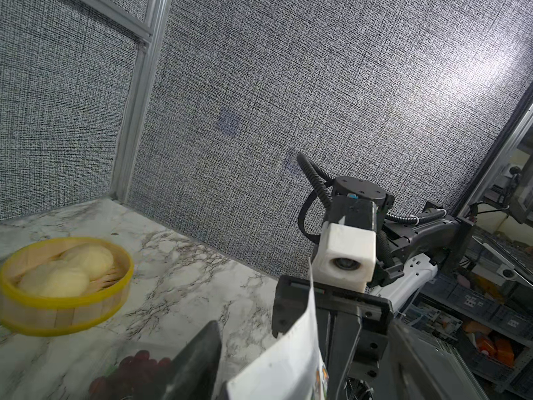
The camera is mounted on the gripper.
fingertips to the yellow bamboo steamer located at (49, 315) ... 43.5 centimetres.
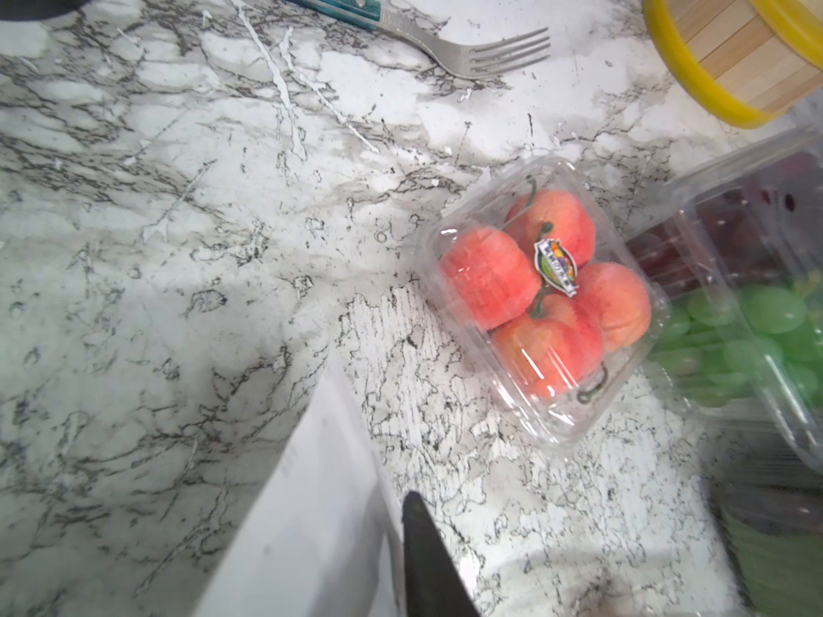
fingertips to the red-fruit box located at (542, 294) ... 10.0 centimetres.
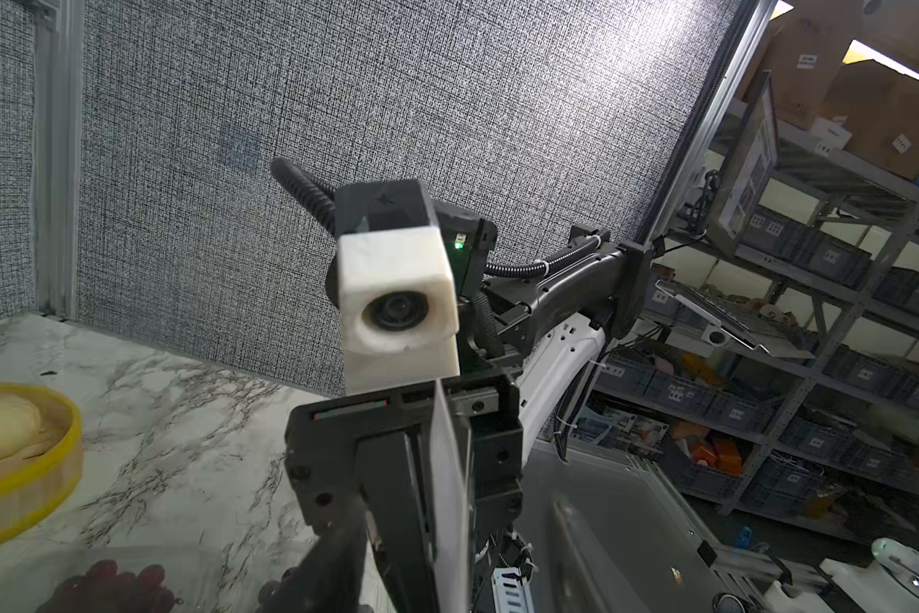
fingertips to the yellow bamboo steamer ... 44.4 centimetres.
